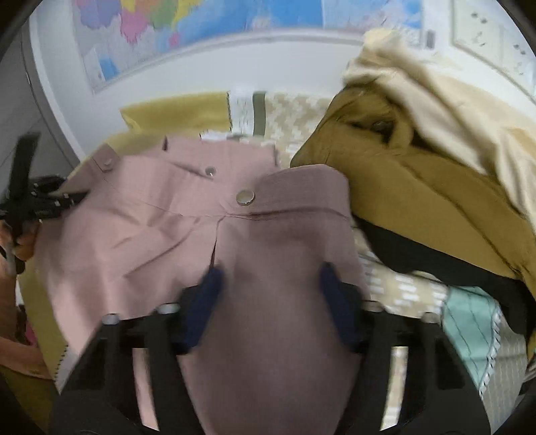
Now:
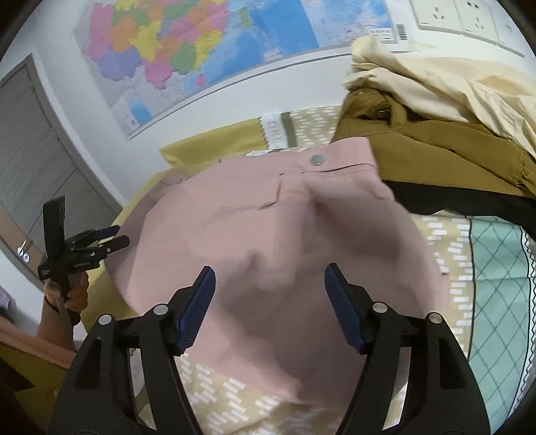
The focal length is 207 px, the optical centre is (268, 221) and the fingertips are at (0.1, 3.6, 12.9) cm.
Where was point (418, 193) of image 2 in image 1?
[400, 247]
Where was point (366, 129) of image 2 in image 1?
[354, 143]
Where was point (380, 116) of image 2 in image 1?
[377, 129]
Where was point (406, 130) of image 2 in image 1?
[407, 159]
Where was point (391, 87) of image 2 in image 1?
[404, 99]
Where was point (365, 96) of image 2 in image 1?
[366, 99]
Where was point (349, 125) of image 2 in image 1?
[334, 131]
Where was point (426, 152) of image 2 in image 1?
[426, 198]
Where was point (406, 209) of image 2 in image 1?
[379, 260]
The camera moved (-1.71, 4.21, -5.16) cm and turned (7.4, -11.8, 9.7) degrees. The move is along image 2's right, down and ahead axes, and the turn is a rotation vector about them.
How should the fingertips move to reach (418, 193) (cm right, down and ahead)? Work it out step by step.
In image 1: (400, 247)
Lens distortion: too large to triangulate
Depth ≈ 15.8 cm
Right of the camera ≈ 14.4 cm
Down from the camera ≈ -2.7 cm
From the fingertips = (right, down, depth) − fingertips = (14.4, -2.7, 15.8) − (0.1, 3.6, 12.9) = (14.3, -6.3, 2.9) cm
If I closed now, would that point be between the fingertips? no
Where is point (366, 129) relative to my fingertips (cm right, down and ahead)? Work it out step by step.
In image 1: (354, 143)
Lens distortion: too large to triangulate
Depth ≈ 19.2 cm
Right of the camera ≈ 10.8 cm
Down from the camera ≈ -10.0 cm
From the fingertips = (right, down, depth) − fingertips = (10.8, -10.0, 19.2) − (0.1, 3.6, 12.9) = (10.7, -13.6, 6.3) cm
If I closed now, would that point be between the fingertips? no
